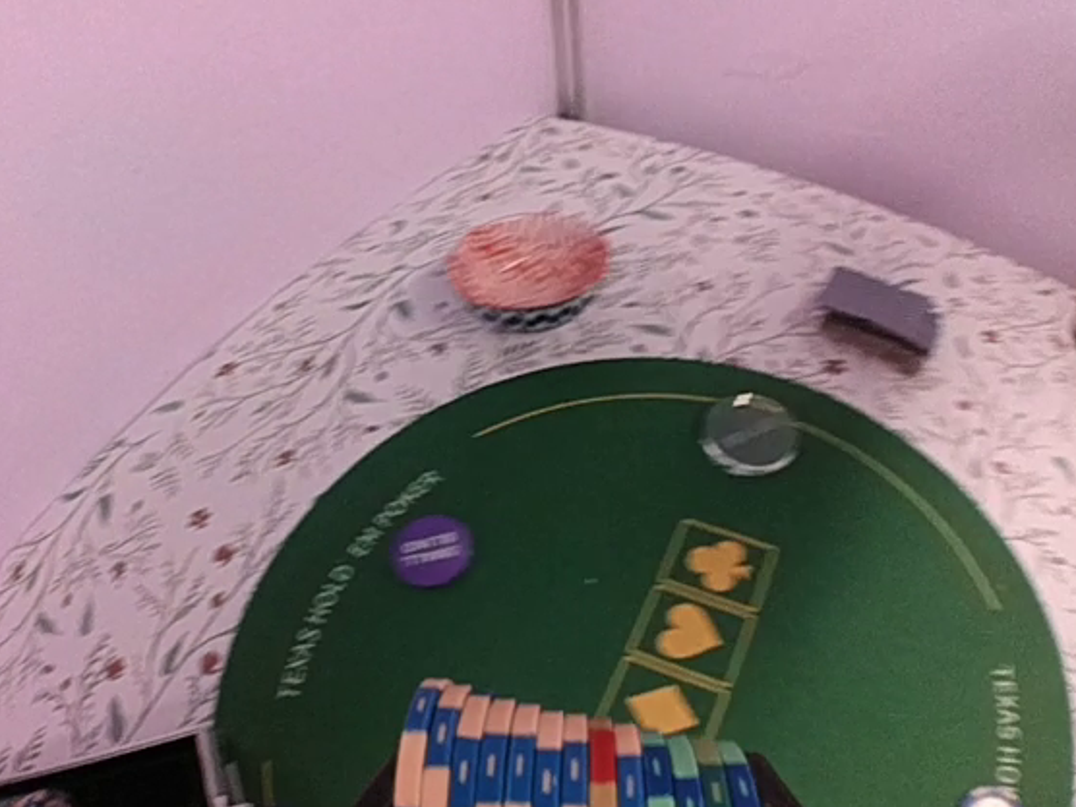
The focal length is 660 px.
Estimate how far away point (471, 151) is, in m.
0.679
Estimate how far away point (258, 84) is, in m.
0.424
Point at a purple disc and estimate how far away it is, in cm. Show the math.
Location: (434, 546)
Endpoints: (393, 550), (471, 550)
Size in pixels = 471 - 393 = 78 px
True size ≈ 4.6 cm
Depth = focal length * true size / size in pixels = 660 * 4.6 / 78 = 38.9 cm
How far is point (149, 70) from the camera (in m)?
0.341
